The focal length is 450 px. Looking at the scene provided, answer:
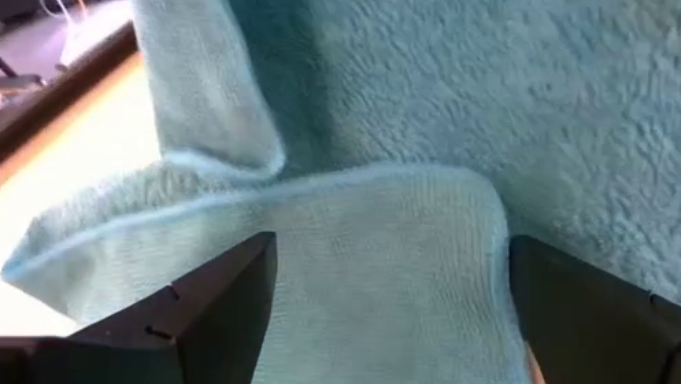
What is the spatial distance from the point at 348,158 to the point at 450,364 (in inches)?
2.65

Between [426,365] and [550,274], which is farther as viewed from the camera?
[426,365]

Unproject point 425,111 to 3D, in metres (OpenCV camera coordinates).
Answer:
(0.023, -0.022, 0.119)

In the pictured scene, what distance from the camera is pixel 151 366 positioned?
4.9 cm

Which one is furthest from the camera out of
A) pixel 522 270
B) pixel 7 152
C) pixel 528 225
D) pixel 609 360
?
pixel 7 152

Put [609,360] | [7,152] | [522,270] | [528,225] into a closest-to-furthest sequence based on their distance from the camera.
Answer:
[609,360] < [522,270] < [528,225] < [7,152]

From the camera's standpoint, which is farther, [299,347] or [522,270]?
[299,347]

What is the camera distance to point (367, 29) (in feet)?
0.37

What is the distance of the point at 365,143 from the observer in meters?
0.13

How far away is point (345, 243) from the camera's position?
13.7 centimetres

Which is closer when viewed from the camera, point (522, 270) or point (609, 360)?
point (609, 360)

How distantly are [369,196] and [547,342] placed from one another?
0.208 ft

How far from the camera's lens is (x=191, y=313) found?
6.7 centimetres

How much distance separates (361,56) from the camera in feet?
0.39

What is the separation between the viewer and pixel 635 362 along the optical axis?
0.06 meters

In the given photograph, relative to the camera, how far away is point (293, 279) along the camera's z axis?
142 mm

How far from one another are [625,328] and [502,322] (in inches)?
2.25

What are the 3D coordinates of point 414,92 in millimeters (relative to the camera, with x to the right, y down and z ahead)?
(20, -27, 118)

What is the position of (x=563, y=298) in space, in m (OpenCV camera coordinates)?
(0.041, 0.019, 0.079)

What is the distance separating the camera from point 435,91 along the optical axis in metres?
0.12

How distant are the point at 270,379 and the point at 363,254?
1.91 inches

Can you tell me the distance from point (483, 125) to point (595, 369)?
63mm
